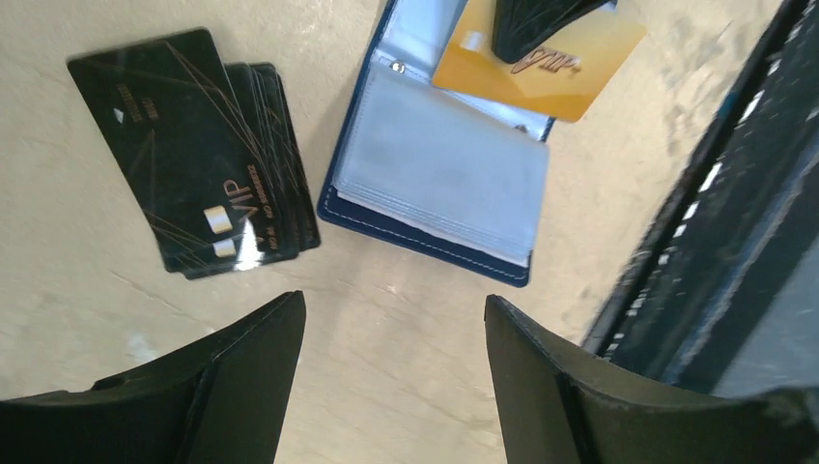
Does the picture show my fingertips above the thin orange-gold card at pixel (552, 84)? No.
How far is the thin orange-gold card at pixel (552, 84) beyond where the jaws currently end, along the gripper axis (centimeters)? Estimated 10.4 cm.
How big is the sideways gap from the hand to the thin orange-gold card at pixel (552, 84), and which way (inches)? 2.9 in to the right or so.
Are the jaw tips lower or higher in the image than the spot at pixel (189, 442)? The jaw tips are higher in the image.
